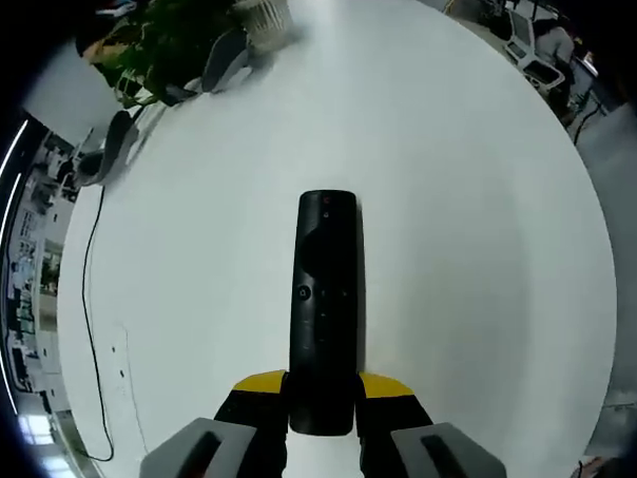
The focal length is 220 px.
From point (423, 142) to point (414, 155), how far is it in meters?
0.02

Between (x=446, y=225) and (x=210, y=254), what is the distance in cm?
17.7

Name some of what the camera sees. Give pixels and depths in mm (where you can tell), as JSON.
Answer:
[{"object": "white ribbed pot", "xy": [263, 8]}, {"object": "black remote control", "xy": [325, 308], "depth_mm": 110}, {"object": "leafy potted plant", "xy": [175, 39]}, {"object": "thin dark cable", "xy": [85, 312]}, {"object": "white counter", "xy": [473, 212], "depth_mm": 130}]

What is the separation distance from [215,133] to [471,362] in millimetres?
314

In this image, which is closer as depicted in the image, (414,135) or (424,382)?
(424,382)

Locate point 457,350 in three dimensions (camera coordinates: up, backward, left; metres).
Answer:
(-0.067, -0.106, -0.087)

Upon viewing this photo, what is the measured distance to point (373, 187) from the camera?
151 mm

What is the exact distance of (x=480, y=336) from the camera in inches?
4.11

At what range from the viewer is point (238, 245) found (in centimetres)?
16.0

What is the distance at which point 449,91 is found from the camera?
171 millimetres

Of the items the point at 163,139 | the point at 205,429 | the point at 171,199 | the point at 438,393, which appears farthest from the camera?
the point at 163,139

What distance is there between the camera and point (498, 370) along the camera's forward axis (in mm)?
92

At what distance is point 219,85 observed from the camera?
242 millimetres

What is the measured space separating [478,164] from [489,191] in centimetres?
2.6

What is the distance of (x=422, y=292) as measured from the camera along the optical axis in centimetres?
12.3

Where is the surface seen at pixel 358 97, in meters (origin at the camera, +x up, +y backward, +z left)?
(0.141, -0.186, -0.037)

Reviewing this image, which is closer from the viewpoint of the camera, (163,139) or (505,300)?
(505,300)

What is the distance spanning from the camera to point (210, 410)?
123 mm
